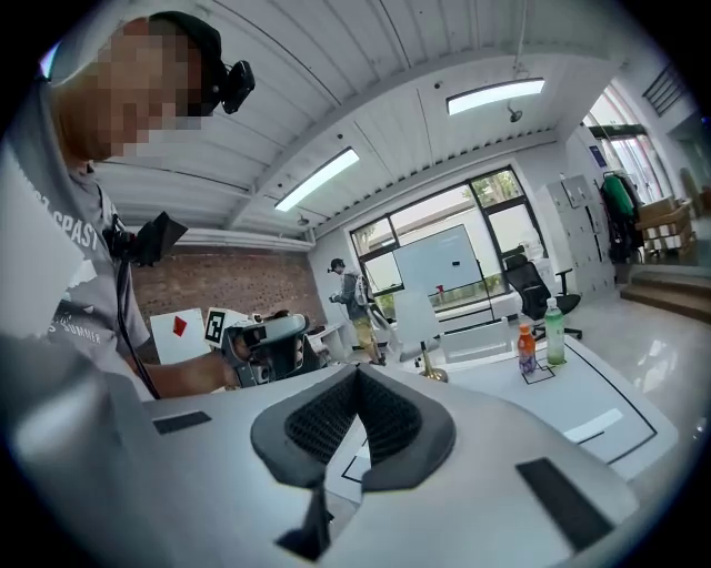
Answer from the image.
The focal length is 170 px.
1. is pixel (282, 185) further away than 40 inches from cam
Yes.
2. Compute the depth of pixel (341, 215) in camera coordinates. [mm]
That's 3330 millimeters.
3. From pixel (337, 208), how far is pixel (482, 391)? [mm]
Just about 3364 millimeters.
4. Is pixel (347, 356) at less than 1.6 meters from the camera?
No.
